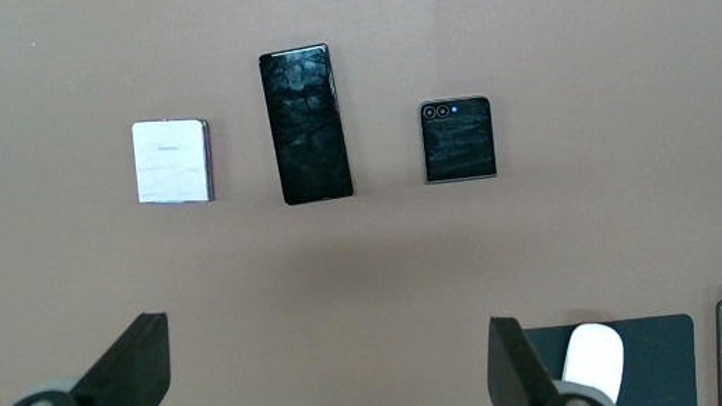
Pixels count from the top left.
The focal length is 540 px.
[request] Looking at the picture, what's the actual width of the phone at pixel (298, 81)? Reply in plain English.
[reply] The phone at pixel (298, 81) measures 6.8 centimeters across.
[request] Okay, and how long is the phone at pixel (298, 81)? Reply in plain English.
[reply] Taking its longest dimension, the phone at pixel (298, 81) measures about 15.4 centimeters.
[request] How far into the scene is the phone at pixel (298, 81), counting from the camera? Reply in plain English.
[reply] The camera's distance to the phone at pixel (298, 81) comes out to 54.3 centimeters.
